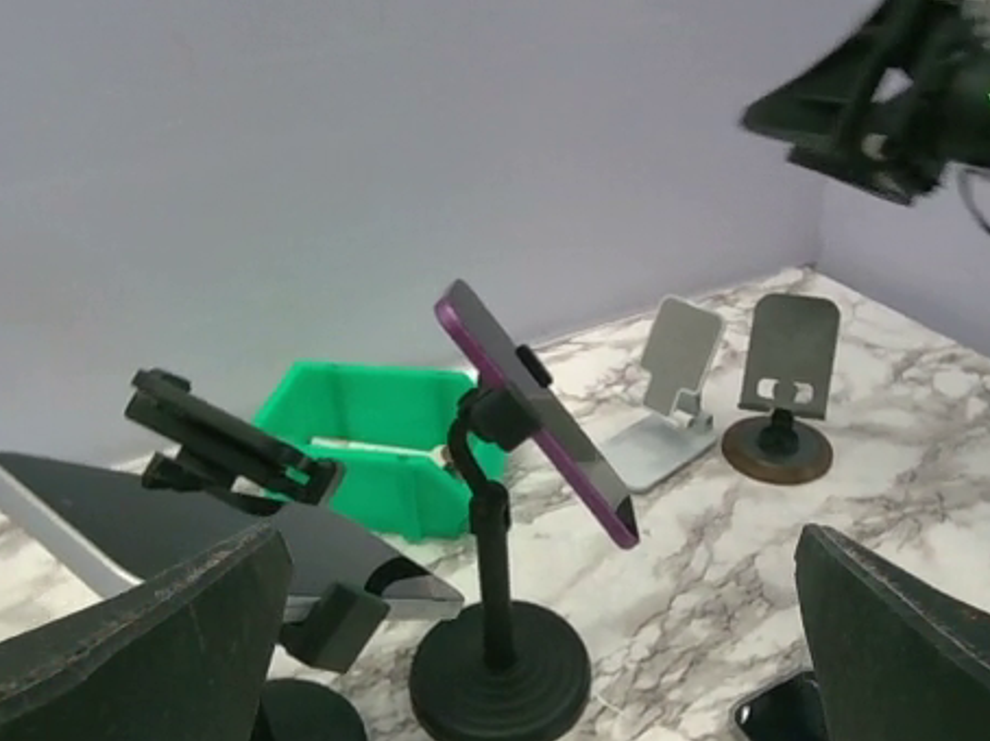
**Is the black phone stand located at <502, 672> at a distance of more than 30 inches from the gripper's fingertips, in a straight line? Return JSON.**
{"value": false}

**Quick one: is the purple phone located at <465, 317> right or left of the gripper in the frame? Return JSON.**
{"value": "left"}

**Can you tell me whether moving the gripper 20 inches forward would bring its fingertips beyond the purple phone located at <465, 317>? Return JSON.**
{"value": true}

**Should the purple phone located at <465, 317> go down or up in the frame in order to reach the black phone stand located at <502, 672>? Return JSON.**
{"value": "down"}

